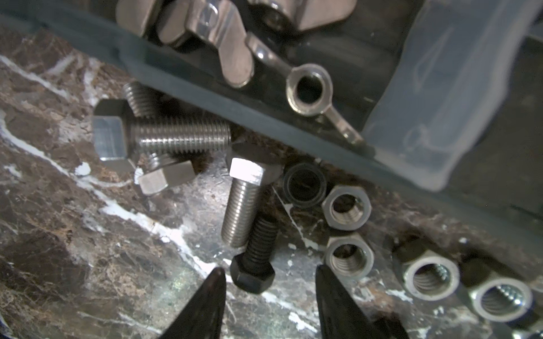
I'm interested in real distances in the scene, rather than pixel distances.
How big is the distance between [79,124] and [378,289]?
0.196 m

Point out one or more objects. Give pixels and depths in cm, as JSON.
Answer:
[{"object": "black screw", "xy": [258, 254], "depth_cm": 9.8}, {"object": "silver screw", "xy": [243, 205], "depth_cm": 9.2}]

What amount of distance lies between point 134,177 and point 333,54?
126 millimetres

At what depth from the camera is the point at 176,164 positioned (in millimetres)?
90

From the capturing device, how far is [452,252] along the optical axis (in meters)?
0.099

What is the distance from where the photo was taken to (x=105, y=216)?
0.408 ft

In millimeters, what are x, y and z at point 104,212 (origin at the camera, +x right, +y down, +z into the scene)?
(-108, 27, 124)

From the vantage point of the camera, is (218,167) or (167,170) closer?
(167,170)

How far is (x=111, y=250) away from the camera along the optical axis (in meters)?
0.130

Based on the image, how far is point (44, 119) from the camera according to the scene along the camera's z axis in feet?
0.375

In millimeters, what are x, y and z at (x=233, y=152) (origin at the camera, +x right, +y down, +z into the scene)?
(-16, -6, 82)

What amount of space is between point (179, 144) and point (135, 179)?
56mm

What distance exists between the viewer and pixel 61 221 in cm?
13.0

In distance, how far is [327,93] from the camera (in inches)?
2.80

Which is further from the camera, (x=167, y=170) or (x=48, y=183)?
(x=48, y=183)

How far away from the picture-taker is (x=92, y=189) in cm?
12.1

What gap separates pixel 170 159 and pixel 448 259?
13.8 cm
